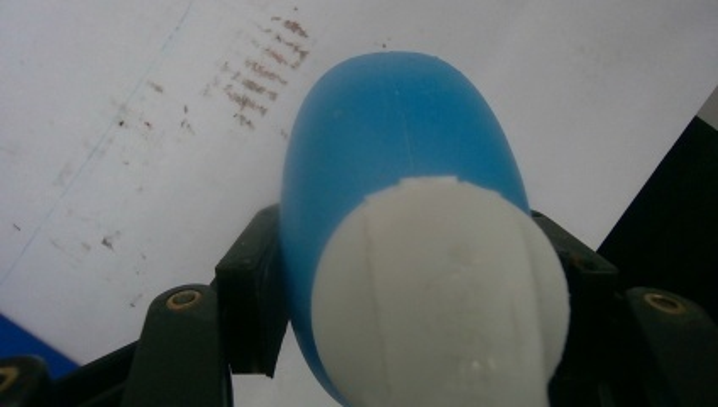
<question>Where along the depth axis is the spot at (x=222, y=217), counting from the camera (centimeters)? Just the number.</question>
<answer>23.4</answer>
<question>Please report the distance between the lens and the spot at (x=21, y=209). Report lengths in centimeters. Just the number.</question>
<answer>23.2</answer>
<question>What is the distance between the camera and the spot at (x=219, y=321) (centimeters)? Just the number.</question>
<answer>6.6</answer>
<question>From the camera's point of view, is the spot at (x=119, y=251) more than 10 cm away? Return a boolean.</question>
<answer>True</answer>
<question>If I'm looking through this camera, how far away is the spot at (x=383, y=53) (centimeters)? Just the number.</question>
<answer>23.0</answer>
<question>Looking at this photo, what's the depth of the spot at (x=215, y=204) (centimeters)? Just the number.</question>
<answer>23.3</answer>
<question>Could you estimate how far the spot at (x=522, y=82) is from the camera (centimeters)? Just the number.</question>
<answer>23.3</answer>
